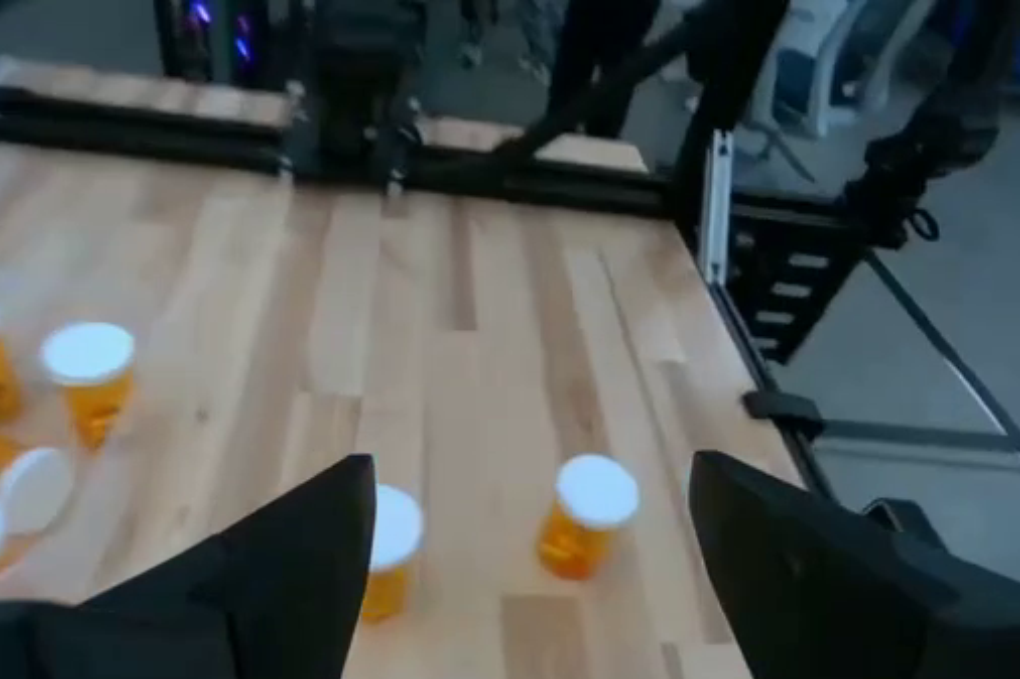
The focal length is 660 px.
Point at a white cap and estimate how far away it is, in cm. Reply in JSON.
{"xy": [599, 496], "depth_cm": 35.0}
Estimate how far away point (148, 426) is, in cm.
41.3
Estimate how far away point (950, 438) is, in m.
1.848
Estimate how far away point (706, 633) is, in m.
0.374
